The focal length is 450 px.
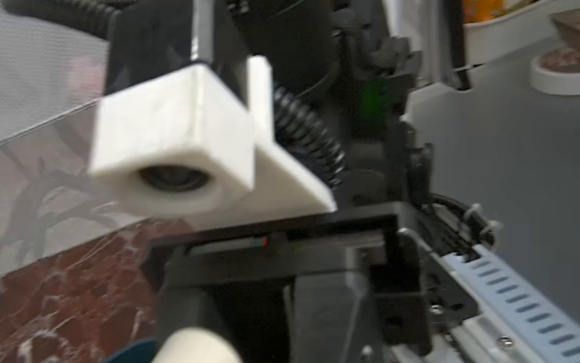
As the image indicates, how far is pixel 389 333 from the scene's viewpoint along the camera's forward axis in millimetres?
176

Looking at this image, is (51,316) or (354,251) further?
(51,316)

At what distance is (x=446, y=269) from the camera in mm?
476

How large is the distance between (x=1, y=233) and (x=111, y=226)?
188mm

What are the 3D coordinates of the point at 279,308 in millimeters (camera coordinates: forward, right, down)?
(152, -5, 40)

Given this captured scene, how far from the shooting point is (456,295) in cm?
44.7

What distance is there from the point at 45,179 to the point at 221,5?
2.174 ft

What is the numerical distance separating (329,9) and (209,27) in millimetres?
116

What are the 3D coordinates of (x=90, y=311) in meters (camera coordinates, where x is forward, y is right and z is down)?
(0.514, -0.249, 0.153)

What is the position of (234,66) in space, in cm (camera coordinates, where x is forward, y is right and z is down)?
(11.1, -1.4, -2.6)

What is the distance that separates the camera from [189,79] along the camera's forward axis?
94 millimetres

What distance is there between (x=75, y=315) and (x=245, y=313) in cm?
45.4

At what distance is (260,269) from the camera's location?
0.494ft

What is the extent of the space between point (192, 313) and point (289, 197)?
4.8 centimetres

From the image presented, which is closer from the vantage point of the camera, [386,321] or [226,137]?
[226,137]

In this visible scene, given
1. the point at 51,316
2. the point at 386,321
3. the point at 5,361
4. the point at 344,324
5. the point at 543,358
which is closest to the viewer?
the point at 344,324

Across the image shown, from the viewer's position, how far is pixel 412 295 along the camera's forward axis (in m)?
0.17

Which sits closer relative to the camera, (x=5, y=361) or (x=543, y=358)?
(x=543, y=358)

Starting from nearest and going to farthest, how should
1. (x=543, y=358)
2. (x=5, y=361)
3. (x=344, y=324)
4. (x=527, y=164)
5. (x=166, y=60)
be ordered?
(x=166, y=60), (x=344, y=324), (x=543, y=358), (x=5, y=361), (x=527, y=164)

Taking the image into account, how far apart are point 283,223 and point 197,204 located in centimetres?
6.0

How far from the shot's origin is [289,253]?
15.5 cm

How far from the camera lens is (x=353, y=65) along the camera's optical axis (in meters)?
0.26

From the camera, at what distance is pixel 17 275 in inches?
23.60
